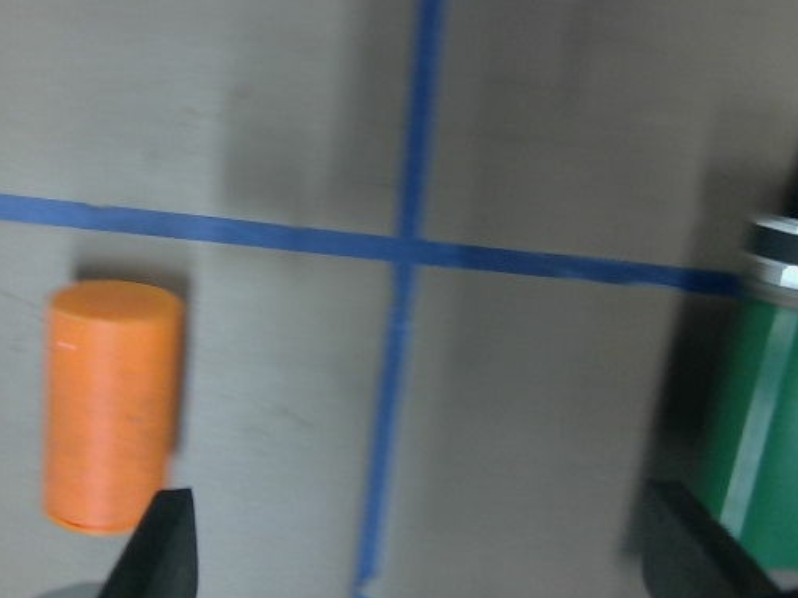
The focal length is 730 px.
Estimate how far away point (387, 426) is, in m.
0.311
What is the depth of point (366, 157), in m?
0.284
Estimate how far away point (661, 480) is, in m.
0.330
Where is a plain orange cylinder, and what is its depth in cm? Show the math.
Pixel: (114, 329)
Edge pixels: (110, 532), (116, 281)
Span in the image = √((116 − 110)² + (532 − 281)²) = 251 px
Real span ≈ 9.1 cm
Distance from the camera = focal length × real span ÷ span in the image = 730 × 9.1 ÷ 251 = 26.5 cm
